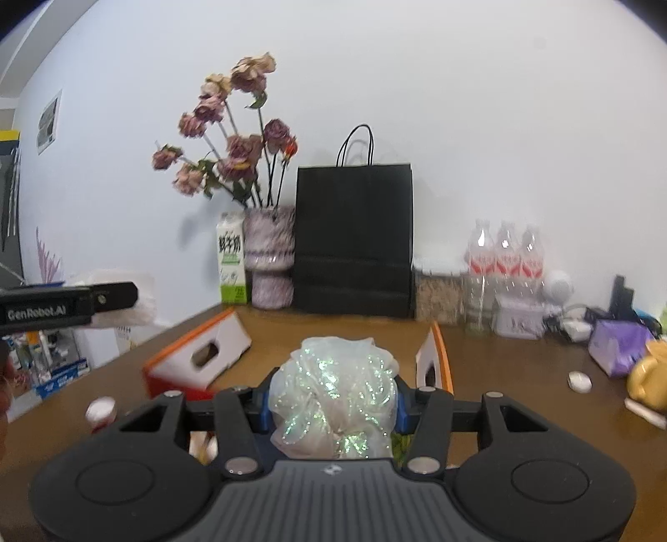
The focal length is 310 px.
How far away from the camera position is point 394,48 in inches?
22.53

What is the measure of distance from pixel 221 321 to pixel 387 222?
36.9cm

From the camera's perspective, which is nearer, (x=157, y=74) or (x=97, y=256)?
(x=157, y=74)

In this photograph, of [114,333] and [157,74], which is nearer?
[157,74]

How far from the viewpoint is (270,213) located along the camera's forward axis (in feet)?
2.183

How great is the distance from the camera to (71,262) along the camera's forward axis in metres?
1.192

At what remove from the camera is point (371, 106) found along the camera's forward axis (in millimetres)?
641

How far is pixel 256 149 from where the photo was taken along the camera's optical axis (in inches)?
22.28

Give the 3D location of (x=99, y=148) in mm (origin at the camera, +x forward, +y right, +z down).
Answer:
(942, -1038, -669)

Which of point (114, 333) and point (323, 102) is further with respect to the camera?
point (114, 333)

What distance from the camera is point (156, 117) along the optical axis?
820mm

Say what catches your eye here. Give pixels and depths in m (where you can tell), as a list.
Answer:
- orange-and-white box [200, 357]: 0.417 m
- glittery white mesh ball [332, 396]
- desk [354, 329]: 0.474 m
- purple pack [617, 346]

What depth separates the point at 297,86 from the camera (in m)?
0.673

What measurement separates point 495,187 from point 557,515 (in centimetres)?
73.0

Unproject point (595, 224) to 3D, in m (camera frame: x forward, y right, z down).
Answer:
(0.545, 0.642, -0.189)

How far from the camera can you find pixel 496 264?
24.15 inches

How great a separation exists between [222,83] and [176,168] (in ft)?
1.425

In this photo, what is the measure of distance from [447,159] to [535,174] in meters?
0.219
